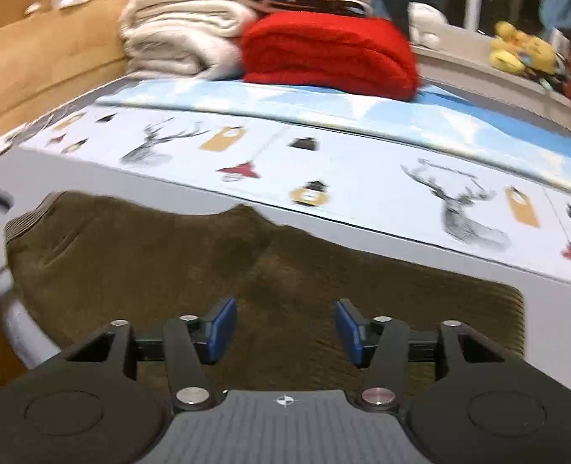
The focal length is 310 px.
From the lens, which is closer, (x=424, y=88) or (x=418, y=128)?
(x=418, y=128)

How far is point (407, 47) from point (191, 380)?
42.21 inches

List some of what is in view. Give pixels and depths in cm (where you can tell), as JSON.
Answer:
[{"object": "red blanket", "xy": [327, 58], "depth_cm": 83.9}, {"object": "grey bed sheet", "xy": [563, 327]}]

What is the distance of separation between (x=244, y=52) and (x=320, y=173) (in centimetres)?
64.4

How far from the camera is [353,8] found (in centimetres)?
81.2

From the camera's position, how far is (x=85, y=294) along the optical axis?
293 mm

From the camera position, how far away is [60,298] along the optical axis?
282 mm

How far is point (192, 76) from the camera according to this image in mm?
1001

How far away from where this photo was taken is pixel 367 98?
82.6 centimetres

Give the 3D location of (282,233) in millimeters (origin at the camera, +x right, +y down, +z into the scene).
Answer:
(-3, 1, 340)

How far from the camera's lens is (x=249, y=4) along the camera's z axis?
891 millimetres

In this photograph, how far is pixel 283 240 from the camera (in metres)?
0.329

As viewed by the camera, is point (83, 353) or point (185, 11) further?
point (185, 11)

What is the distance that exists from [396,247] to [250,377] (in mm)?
251

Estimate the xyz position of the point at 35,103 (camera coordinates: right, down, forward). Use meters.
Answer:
(-0.928, -0.477, 0.824)

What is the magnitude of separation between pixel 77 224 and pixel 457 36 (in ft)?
7.140

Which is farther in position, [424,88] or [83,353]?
[424,88]

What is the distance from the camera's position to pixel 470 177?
0.540 m
